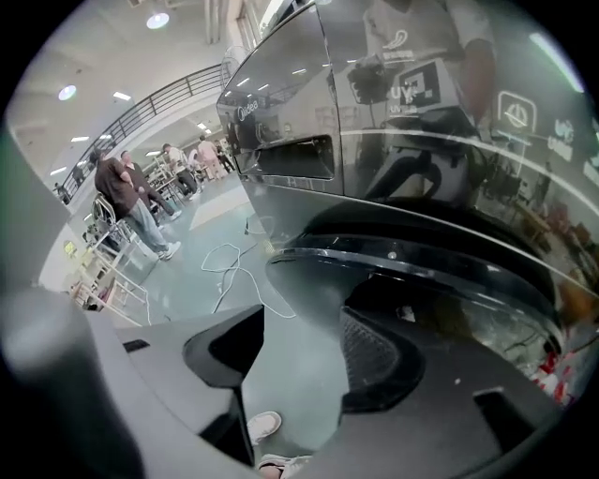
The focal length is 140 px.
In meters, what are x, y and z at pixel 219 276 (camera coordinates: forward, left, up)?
(1.043, 0.645, -0.297)

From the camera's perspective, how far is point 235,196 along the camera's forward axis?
235.7 centimetres

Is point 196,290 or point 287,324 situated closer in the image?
point 287,324

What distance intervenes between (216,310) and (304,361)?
0.653 m

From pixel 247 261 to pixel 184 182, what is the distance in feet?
15.099

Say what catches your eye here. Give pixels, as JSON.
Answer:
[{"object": "shoe", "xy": [263, 426]}]

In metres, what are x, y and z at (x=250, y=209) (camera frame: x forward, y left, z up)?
(1.803, 0.650, 0.398)

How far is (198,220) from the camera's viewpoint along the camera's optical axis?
6.574ft

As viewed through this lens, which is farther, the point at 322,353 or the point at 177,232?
the point at 177,232

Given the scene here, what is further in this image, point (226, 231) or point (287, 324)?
point (226, 231)

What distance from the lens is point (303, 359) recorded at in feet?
1.848

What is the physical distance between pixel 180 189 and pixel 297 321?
5149 mm

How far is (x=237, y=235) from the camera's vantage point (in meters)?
1.407

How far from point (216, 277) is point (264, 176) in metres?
1.124

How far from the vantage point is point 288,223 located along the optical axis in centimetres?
23.0

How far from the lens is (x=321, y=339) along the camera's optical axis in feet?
2.027

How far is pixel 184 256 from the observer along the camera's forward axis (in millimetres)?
1372

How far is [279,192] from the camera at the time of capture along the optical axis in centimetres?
19.4
